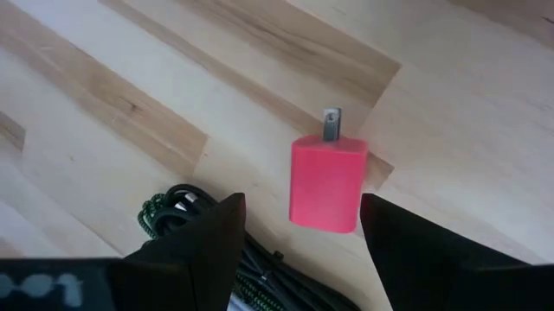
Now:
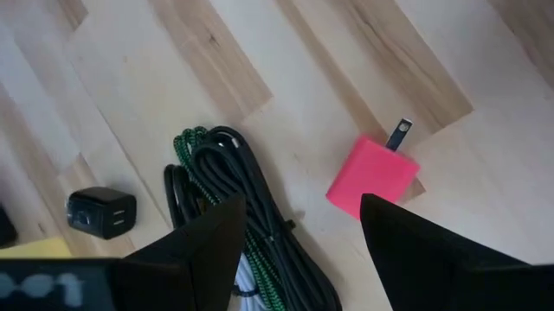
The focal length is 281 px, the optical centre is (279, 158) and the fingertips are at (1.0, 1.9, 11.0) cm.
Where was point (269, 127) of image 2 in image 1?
[219, 167]
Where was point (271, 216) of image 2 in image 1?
[254, 256]
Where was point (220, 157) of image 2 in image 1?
[181, 221]
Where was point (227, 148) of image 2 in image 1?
[185, 206]
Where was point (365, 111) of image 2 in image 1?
[299, 112]
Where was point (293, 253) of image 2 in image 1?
[288, 282]
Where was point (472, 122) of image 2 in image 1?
[405, 79]
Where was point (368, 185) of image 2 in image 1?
[323, 189]
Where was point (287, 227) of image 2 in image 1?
[275, 261]
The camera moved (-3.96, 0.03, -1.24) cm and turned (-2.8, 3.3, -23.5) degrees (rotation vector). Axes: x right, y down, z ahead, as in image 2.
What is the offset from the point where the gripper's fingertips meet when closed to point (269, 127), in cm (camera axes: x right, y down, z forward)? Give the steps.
Same point in image 1: (219, 167)
Lens distortion: small
Corrected for the turn = (219, 167) rotated by (2.8, -3.3, 23.5) degrees = (206, 125)
Shift in x = 206 - 269 = -63 px
Pixels from centre = 206 - 279 = -73 px
Depth = (focal length * move right - pixels from centre * move ahead) / shift = (281 * (-3.96) - (-73) * (-1.24)) / (-63) = (-1112.76 - 90.52) / (-63) = -1203.28 / (-63) = 19.1 cm
Right of the camera = (x - centre x) * depth / focal length = (269 - 279) * 19.1 / 281 = -0.7 cm
Down from the camera = (y - centre y) * depth / focal length = (127 - 158) * 19.1 / 281 = -2.1 cm
From the fingertips = (right, down, depth) - fingertips = (-0.7, -2.1, 19.1) - (1.0, 1.9, 11.0) = (-1.7, -4.0, 8.1) cm
If I closed now, would that point be between the fingertips? no
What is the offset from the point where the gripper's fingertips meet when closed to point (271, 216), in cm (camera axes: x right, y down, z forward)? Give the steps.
Same point in image 1: (254, 256)
Lens distortion: small
Corrected for the turn = (254, 256) rotated by (2.8, -3.3, 23.5) degrees = (204, 221)
Shift in x = 204 - 271 = -67 px
Pixels from centre = 204 - 279 = -75 px
Depth = (focal length * move right - pixels from centre * move ahead) / shift = (281 * (-3.96) - (-75) * (-1.24)) / (-67) = (-1112.76 - 93) / (-67) = -1205.76 / (-67) = 18.0 cm
Right of the camera = (x - centre x) * depth / focal length = (271 - 279) * 18.0 / 281 = -0.5 cm
Down from the camera = (y - centre y) * depth / focal length = (216 - 158) * 18.0 / 281 = 3.7 cm
From the fingertips = (right, down, depth) - fingertips = (-0.5, 3.7, 18.0) - (1.0, 1.9, 11.0) = (-1.5, 1.8, 7.0) cm
If I closed now, would that point be between the fingertips? no
